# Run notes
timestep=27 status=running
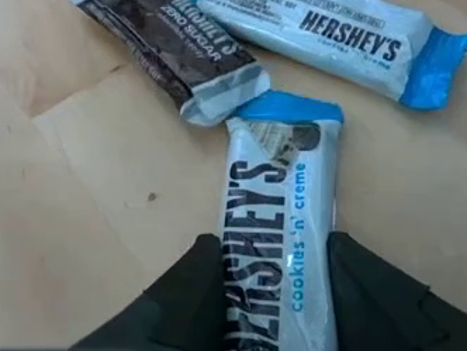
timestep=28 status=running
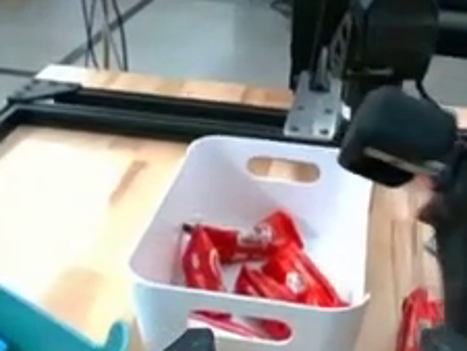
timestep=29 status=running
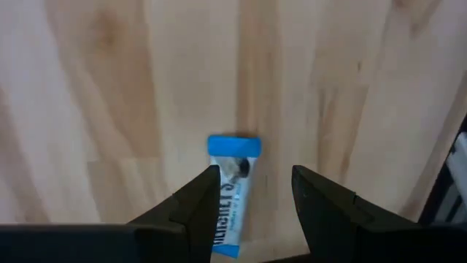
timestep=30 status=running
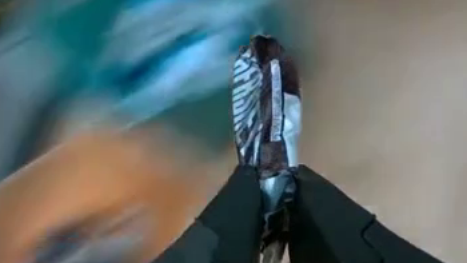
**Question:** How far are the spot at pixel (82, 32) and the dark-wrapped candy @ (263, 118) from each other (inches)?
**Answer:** 12.4

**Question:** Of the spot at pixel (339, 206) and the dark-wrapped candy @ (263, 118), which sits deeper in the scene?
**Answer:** dark-wrapped candy @ (263, 118)

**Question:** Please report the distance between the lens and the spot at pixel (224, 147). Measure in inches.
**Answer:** 11.4

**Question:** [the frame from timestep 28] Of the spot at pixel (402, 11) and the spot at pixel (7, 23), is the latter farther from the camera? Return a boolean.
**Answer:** True

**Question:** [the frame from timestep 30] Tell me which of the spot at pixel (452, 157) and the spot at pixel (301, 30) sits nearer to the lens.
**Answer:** spot at pixel (452, 157)

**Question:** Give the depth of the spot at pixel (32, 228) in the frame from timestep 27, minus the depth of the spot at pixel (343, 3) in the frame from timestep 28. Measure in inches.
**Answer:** -31.5

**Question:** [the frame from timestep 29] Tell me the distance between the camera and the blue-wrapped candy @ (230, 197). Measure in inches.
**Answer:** 6.1

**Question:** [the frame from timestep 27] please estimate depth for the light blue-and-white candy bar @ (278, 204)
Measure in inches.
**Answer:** 4.3

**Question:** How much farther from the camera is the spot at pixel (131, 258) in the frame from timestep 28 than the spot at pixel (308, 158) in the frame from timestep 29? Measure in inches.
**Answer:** 8.2

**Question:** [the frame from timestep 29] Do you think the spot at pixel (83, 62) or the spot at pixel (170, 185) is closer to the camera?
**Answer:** spot at pixel (83, 62)

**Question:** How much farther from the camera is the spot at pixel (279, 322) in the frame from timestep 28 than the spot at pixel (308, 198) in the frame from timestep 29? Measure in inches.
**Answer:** 11.0

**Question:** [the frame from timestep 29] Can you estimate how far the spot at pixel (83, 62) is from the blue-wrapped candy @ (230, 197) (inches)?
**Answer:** 4.4

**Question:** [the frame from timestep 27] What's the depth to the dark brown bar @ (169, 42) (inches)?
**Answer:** 5.4

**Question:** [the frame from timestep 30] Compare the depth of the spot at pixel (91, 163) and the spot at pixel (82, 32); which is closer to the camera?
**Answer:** spot at pixel (91, 163)

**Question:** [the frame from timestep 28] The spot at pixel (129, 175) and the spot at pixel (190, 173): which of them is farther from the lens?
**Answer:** spot at pixel (129, 175)

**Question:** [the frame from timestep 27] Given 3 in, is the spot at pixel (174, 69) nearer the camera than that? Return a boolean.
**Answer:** False

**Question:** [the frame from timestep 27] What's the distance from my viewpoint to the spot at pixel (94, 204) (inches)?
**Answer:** 4.8

